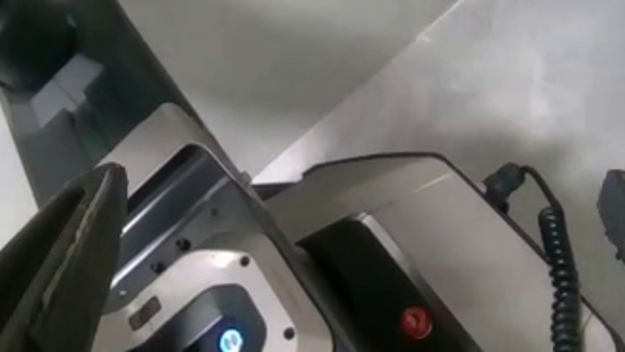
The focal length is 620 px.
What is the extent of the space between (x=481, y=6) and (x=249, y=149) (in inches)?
16.57

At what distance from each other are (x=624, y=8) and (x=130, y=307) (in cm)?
73.0

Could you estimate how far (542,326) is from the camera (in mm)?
535

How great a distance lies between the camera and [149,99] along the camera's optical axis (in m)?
0.469

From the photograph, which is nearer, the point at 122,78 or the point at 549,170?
the point at 122,78

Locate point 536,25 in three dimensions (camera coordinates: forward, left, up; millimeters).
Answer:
(865, -312, 208)

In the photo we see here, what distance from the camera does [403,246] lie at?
60.3cm

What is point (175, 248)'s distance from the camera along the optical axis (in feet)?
1.389

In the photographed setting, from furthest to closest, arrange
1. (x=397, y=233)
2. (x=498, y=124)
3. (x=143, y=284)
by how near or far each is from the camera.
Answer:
1. (x=498, y=124)
2. (x=397, y=233)
3. (x=143, y=284)

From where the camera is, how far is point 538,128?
31.90 inches

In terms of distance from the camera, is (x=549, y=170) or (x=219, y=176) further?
(x=549, y=170)

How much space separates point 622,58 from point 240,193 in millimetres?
602

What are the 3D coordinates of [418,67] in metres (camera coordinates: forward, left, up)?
(0.940, -0.161, 0.162)

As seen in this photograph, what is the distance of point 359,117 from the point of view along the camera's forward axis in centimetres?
96.7

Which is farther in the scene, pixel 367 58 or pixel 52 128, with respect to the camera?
pixel 367 58

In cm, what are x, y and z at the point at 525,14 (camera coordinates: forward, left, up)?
(88.0, -30.1, 22.7)

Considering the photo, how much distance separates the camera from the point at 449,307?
56.9cm

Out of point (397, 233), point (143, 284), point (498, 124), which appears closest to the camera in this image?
point (143, 284)

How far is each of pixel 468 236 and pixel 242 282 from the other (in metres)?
0.265

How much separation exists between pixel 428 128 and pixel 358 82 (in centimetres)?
16.1

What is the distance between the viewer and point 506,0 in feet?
2.960

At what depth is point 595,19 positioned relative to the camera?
32.55 inches

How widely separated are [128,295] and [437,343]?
27.9cm
